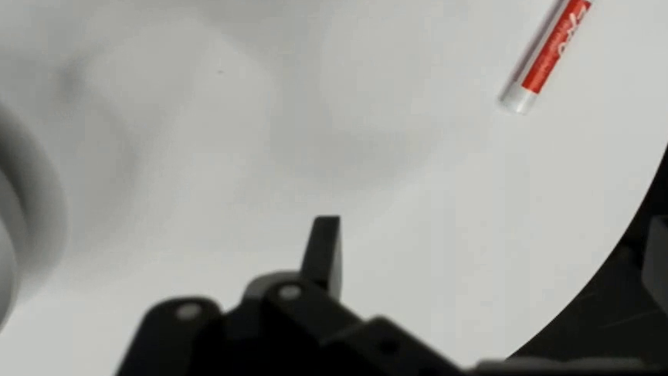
Input: Could you estimate how far the surface at <461, 333> is from the camera?
Output: 46.5 centimeters
Input: Tell me the depth offset from the surface at <166, 345> to the surface at <273, 136>.
Output: 27.1 centimeters
Input: Is the surface at <22, 59> nearer than 50 centimeters to the camera or not?
Output: yes
Input: Where along the depth axis is the surface at <209, 142>, counting from the camera?
Output: 37.1 centimeters
Input: Quick one: depth of the surface at <487, 137>?
Output: 38.8 centimeters
